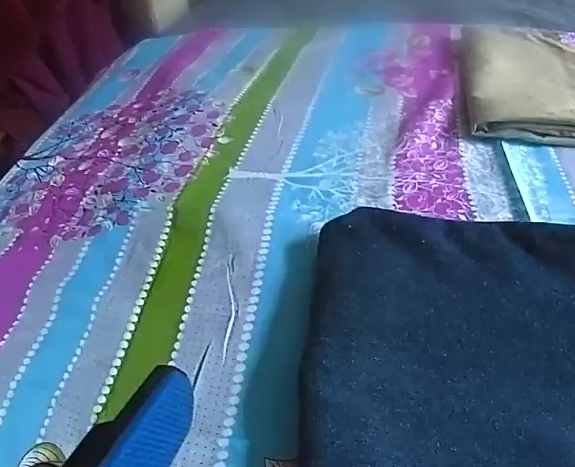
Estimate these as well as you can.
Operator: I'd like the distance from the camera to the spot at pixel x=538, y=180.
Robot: 45.5 cm
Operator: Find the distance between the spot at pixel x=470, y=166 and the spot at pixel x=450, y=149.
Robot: 3.7 cm
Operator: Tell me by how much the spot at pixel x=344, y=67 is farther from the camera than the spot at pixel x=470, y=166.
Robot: 20.9 cm
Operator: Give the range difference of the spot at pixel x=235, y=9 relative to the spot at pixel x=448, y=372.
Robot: 72.7 cm
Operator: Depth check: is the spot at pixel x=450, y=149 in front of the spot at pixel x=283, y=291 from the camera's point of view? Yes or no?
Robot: No
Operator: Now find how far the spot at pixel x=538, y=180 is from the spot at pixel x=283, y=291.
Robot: 28.9 cm
